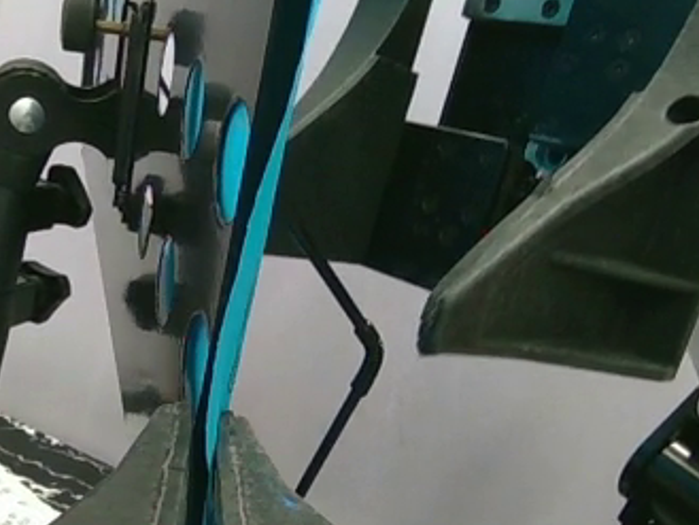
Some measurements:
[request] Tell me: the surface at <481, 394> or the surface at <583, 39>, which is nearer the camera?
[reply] The surface at <583, 39>.
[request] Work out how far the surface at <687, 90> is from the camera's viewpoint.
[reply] 0.205 m.
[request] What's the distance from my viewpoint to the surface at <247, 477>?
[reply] 0.105 m.
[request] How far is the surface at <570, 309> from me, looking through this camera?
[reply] 0.200 m.
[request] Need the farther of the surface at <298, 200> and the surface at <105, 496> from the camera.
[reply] The surface at <298, 200>.
